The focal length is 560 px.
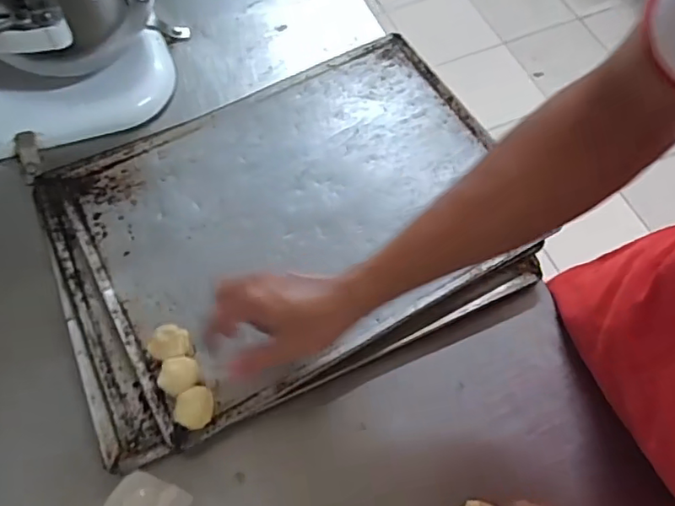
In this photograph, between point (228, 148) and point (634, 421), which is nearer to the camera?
point (634, 421)

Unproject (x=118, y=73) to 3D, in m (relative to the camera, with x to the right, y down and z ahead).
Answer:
(-0.264, -0.216, 0.674)

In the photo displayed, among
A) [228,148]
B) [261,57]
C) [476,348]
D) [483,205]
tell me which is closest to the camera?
[483,205]

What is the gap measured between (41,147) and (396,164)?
40.6 cm

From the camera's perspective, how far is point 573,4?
194.1cm

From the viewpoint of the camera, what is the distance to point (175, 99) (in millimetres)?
682

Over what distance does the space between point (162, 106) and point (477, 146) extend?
37.9 cm

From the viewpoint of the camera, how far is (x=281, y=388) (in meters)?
0.516

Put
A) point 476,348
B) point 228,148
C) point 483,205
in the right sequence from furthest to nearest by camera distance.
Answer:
point 228,148
point 476,348
point 483,205

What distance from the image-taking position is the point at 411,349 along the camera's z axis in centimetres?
55.1

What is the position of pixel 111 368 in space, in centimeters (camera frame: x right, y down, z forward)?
(-21.3, 11.0, 52.8)

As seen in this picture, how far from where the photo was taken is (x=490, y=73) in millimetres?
1798

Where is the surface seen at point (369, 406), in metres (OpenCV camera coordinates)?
(0.031, 0.146, 0.529)

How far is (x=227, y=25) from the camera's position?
29.59 inches

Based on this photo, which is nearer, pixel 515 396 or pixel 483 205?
pixel 483 205

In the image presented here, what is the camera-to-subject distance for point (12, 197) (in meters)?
0.639

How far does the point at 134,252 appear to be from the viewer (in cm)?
57.9

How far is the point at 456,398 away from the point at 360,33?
1.594 ft

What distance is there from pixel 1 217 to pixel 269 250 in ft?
1.059

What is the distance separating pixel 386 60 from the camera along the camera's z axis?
69.6 centimetres

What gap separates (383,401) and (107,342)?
272mm

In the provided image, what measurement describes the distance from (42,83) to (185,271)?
0.298 meters

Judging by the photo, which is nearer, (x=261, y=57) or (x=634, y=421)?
(x=634, y=421)
